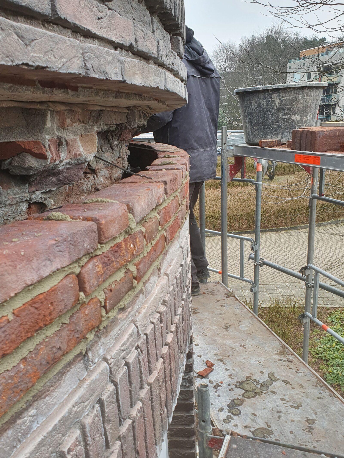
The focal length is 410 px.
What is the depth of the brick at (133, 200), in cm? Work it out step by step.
Endpoints: (89, 198), (164, 198)
Actual span ≈ 13.7 cm
Span in pixels = 164 - 89 = 75 px
Depth = focal length × actual span / span in pixels = 410 × 13.7 / 75 = 74.9 cm
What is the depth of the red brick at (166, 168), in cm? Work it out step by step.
Endpoints: (147, 166), (185, 175)
Actual span ≈ 10.5 cm
Span in pixels = √((185 - 147)² + (175 - 166)²) = 39 px
Depth = focal length × actual span / span in pixels = 410 × 10.5 / 39 = 110.4 cm
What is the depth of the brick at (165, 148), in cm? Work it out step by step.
Endpoints: (151, 146), (183, 151)
Actual span ≈ 15.1 cm
Span in pixels = √((183 - 151)² + (151 - 146)²) = 32 px
Depth = focal length × actual span / span in pixels = 410 × 15.1 / 32 = 193.5 cm
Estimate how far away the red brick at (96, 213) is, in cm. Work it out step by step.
Endpoints: (59, 211), (127, 208)
Actual span ≈ 9.7 cm
Span in pixels = √((127 - 59)² + (211 - 208)²) = 68 px
Depth = focal length × actual span / span in pixels = 410 × 9.7 / 68 = 58.5 cm
